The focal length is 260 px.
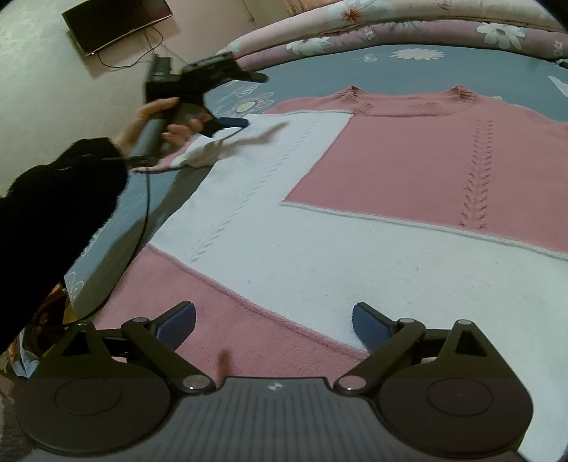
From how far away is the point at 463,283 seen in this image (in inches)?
5.23

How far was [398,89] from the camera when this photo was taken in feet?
1.176

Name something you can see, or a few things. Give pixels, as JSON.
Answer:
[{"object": "quilt", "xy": [408, 32]}]

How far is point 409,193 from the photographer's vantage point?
200 mm

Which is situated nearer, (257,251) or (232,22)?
(257,251)

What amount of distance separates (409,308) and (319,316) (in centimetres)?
5.8

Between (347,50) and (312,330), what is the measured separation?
0.984 metres

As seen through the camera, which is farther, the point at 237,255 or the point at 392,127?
the point at 392,127

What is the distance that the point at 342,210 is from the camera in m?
0.218

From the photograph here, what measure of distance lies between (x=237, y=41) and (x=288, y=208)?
47.33 inches

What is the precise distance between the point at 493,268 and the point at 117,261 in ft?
1.405

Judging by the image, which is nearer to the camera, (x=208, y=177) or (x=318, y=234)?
(x=318, y=234)

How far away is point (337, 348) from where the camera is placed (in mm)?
145

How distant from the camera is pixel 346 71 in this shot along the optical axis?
527 millimetres

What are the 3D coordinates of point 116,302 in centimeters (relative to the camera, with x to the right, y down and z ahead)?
(-18.9, 7.0, 26.5)

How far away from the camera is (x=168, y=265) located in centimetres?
26.8

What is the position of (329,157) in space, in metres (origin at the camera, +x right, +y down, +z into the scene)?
(0.058, -0.096, 0.281)

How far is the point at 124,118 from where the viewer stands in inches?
53.66
